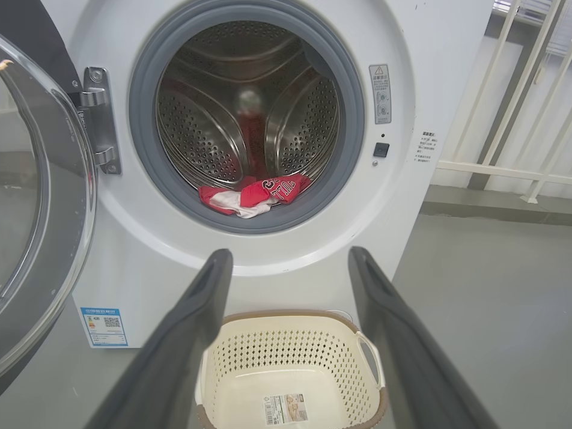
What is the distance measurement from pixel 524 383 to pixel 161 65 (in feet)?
2.956

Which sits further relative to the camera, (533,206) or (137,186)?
(533,206)

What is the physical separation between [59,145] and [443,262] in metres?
1.040

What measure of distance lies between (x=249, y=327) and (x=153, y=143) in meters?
0.352

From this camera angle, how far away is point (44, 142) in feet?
0.800

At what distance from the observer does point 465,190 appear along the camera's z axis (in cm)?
142.0

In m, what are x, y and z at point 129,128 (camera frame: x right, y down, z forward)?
(-0.208, -0.114, 0.384)

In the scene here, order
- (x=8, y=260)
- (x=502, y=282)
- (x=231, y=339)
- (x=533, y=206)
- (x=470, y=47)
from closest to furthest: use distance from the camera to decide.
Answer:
(x=8, y=260)
(x=470, y=47)
(x=231, y=339)
(x=502, y=282)
(x=533, y=206)

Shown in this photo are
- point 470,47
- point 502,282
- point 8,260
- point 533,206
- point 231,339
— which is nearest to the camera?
point 8,260

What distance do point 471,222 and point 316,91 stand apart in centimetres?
99.5

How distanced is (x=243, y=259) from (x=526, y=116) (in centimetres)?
137.5

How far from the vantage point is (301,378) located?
0.570 metres

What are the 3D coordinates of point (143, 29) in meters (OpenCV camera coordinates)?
(-0.166, -0.215, 0.328)

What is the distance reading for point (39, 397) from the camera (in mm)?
487

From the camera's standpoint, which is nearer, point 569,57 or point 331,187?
point 331,187

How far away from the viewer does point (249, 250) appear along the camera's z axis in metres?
0.501

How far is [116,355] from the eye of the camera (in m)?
0.570

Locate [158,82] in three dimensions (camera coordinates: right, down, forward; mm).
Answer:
(-162, -168, 364)

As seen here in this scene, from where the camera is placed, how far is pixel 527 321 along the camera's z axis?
0.768 m

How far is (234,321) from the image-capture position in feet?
1.703

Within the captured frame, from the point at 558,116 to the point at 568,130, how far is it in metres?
0.068

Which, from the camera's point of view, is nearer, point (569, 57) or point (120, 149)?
point (120, 149)

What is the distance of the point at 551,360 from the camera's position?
2.177 feet
